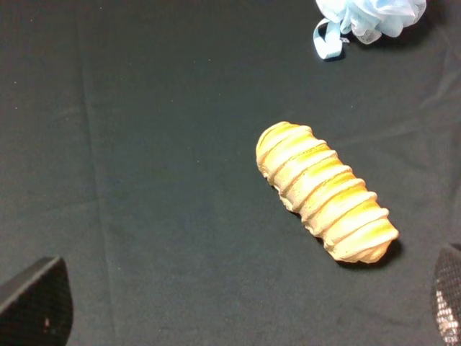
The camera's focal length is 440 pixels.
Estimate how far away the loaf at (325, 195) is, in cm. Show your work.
Actual size ~ 14.6 cm
Endpoints: (265, 130), (382, 256)
Size in the image = sqrt((382 - 265)**2 + (256 - 130)**2) = 172 px
Distance from the camera = focal length * actual size / size in the image = 440 * 14.6 / 172 = 37.3 cm
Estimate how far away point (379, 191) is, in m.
0.404
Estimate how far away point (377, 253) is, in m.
0.347
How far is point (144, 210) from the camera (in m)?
0.390
